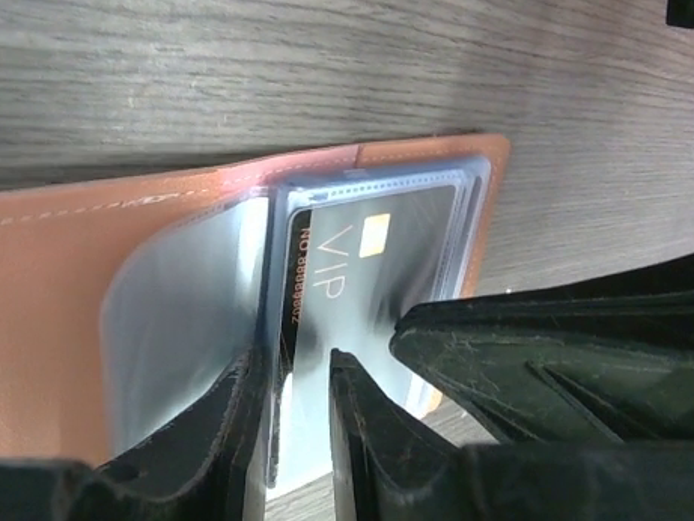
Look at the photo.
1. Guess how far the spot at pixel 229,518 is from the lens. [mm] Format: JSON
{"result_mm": 62}
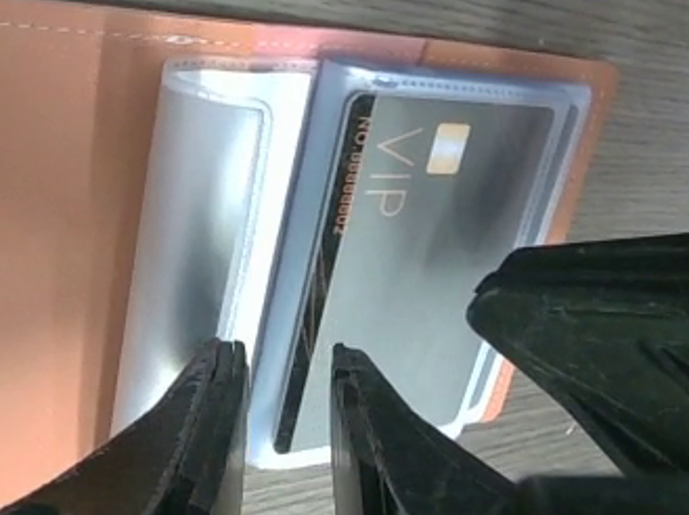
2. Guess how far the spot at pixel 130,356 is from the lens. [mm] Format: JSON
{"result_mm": 160}
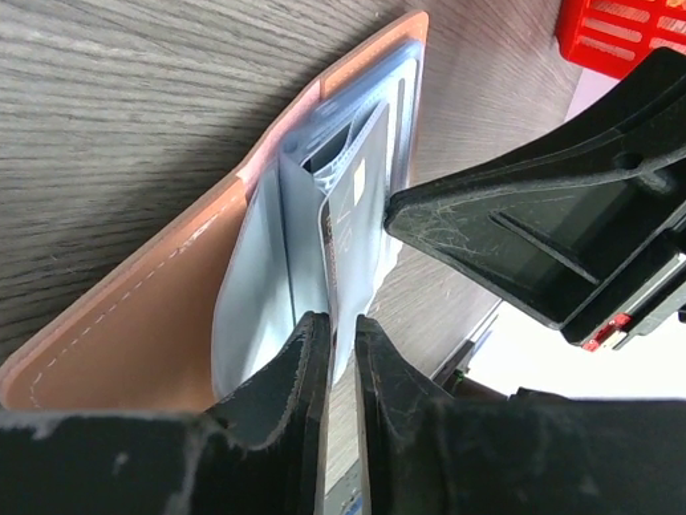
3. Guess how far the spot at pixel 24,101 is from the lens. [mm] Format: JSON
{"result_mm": 79}
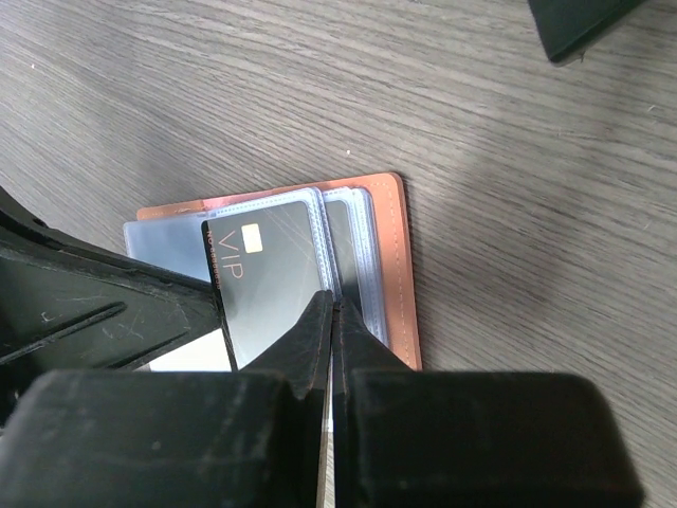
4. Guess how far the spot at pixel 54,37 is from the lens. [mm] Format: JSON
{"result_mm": 237}
